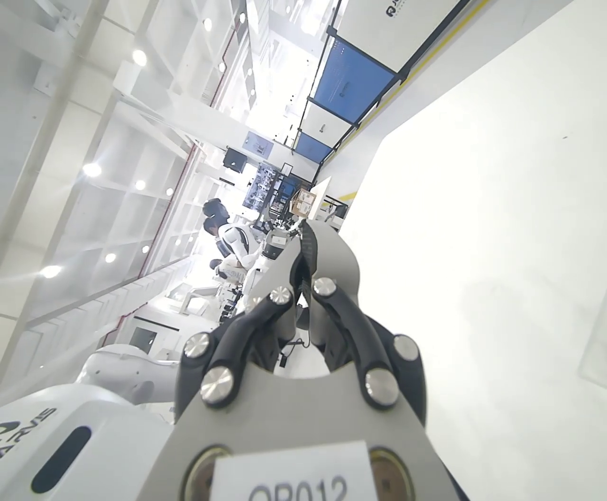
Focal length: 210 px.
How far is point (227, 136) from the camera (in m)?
4.036
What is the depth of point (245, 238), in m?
1.596
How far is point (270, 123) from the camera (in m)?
5.188
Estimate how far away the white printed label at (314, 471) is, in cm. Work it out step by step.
Physical size: about 3.2 cm
Endpoints: (214, 471), (371, 471)
Size in the image = 371 - 214 = 157 px
Depth = focal length * physical size / size in the image = 210 * 3.2 / 157 = 4.3 cm
